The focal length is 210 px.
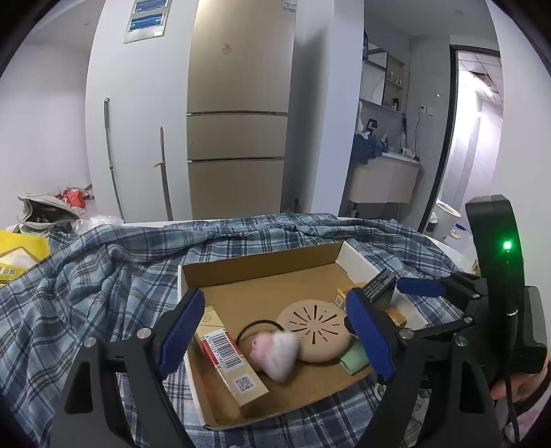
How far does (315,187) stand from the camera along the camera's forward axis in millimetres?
1344

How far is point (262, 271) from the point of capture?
28.0 centimetres

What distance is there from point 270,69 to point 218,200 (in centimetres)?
76.2

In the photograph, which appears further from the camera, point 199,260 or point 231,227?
point 231,227

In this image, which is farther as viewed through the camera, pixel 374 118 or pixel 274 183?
pixel 374 118

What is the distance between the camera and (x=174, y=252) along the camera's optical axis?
306 millimetres

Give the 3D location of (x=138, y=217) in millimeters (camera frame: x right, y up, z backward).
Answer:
(-1120, 124, -1480)

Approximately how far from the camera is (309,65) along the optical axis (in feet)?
3.73

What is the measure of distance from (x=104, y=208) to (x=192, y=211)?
983 mm

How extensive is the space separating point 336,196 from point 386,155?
0.51m

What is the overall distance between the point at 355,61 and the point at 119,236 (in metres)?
1.48

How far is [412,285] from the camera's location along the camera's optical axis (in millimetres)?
185

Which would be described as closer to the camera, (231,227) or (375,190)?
(231,227)

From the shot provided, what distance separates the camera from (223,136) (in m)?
0.96

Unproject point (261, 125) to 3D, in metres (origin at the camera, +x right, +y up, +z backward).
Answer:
(-0.072, 0.546, -0.986)

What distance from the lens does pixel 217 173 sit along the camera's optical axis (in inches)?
41.27

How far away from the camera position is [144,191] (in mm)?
1394

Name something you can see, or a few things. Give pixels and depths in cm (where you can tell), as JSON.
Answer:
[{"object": "black hair tie", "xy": [256, 326]}, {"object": "shallow cardboard box", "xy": [261, 269], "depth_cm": 27.7}, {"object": "blue plaid cloth", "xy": [103, 275], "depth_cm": 21.0}, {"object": "gold carton", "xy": [228, 372], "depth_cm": 11.8}, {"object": "green cloth", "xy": [352, 358], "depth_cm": 17.5}, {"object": "fridge", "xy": [238, 110], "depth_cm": 91.0}]
